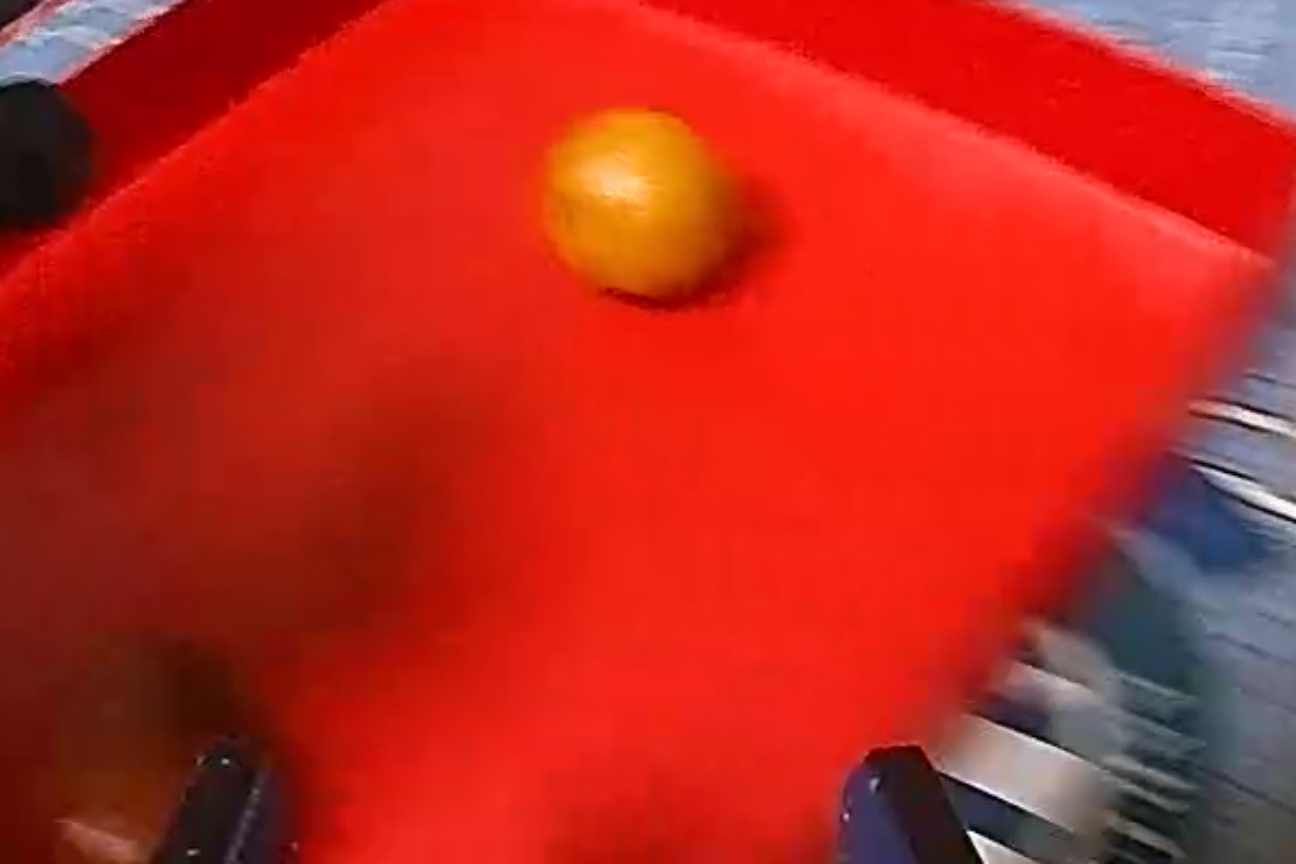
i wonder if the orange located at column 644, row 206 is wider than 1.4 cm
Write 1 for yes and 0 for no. 1
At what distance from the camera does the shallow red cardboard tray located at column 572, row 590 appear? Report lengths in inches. 8 in
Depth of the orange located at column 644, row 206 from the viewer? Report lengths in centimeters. 23 cm
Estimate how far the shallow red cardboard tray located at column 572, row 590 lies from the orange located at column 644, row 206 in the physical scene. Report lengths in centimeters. 7 cm
